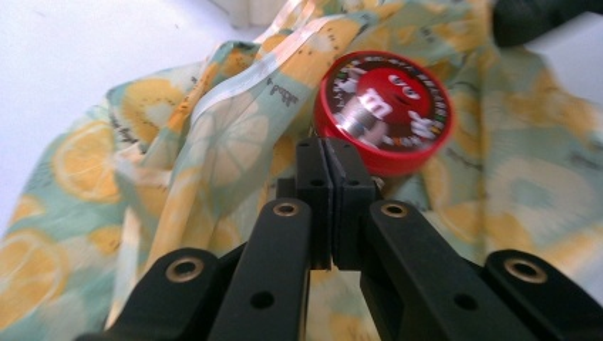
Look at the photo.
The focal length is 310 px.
Question: what depth is the surface at <266, 219> at
Roughly is fine.
Answer: around 7 cm

Question: How far is the surface at <404, 142> from where the picture was taken? Roughly is fine.
Answer: around 13 cm

Question: Is the surface at <191, 56> more in the foreground than the surface at <270, 70>? Yes or no?
Answer: no

Question: Compute the norm of the vector from the surface at <266, 219> to the surface at <191, 56>. Roughly is fine.
Answer: around 21 cm

Question: distance camera the surface at <434, 87>
Roughly is fine.
Answer: around 15 cm

